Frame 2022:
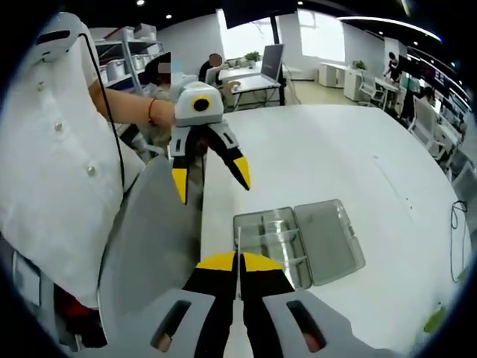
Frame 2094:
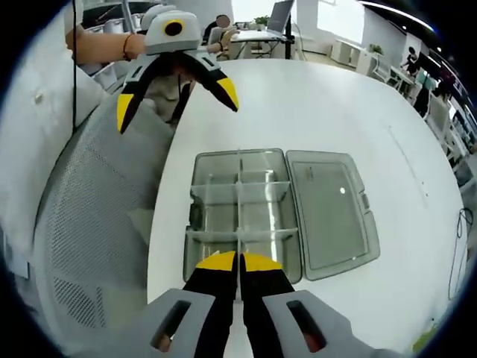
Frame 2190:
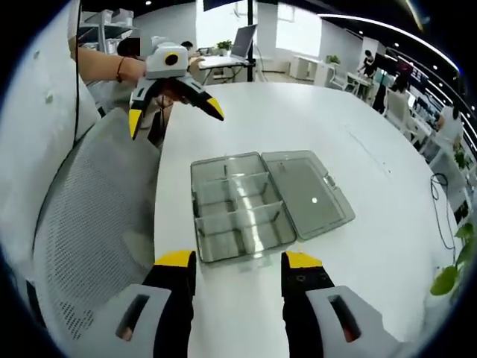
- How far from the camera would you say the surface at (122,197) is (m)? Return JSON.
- {"value_m": 0.216}
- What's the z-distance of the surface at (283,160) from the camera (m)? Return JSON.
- {"value_m": 0.283}
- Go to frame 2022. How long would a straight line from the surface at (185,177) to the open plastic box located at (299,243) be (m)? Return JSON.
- {"value_m": 0.226}
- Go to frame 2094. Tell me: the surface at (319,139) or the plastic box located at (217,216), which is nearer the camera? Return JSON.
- {"value": "plastic box located at (217,216)"}
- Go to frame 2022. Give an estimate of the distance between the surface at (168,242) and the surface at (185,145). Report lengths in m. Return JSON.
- {"value_m": 0.197}
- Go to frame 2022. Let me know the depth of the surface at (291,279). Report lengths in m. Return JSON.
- {"value_m": 0.237}
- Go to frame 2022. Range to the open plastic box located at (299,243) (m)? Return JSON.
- {"value_m": 0.258}
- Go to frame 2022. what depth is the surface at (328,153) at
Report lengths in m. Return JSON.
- {"value_m": 0.451}
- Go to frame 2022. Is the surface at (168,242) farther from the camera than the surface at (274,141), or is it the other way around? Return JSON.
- {"value": "surface at (274,141)"}
